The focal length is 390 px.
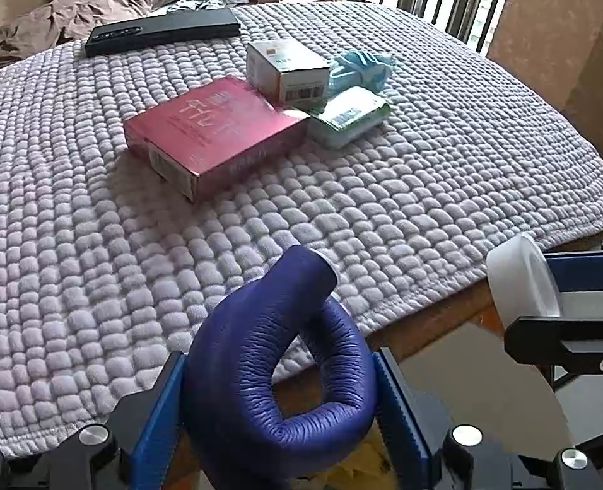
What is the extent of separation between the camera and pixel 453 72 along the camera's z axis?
0.296m

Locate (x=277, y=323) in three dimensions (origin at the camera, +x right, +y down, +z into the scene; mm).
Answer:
(-6, 19, 93)

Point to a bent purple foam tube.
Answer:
[281, 362]

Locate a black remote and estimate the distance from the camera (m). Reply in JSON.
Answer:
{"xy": [164, 28], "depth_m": 0.275}

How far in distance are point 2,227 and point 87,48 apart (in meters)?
0.200

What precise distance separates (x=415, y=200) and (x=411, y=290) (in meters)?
0.052

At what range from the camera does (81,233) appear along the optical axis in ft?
0.476

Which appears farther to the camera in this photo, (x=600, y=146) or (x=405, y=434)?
(x=600, y=146)

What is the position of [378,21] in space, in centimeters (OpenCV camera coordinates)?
(8.6, -24.1, 36.3)

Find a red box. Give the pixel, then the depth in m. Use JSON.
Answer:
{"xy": [212, 135], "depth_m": 0.165}

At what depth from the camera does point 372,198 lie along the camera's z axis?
0.175m

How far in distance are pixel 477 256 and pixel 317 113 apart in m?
0.106

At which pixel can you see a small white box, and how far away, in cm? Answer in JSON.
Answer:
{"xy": [287, 69], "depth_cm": 18.6}

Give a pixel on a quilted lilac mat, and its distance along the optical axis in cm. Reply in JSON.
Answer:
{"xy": [29, 249], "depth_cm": 13.7}

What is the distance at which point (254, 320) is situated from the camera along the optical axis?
0.304 feet

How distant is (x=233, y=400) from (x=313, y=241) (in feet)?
0.269

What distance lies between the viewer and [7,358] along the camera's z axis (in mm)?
106

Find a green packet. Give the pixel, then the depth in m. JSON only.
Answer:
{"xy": [347, 116], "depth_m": 0.197}

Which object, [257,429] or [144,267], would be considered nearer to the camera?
[257,429]

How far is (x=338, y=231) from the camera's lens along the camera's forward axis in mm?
160

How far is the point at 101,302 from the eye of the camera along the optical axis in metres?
0.127

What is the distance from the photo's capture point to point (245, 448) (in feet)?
0.263

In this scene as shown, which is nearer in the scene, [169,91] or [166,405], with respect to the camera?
[166,405]
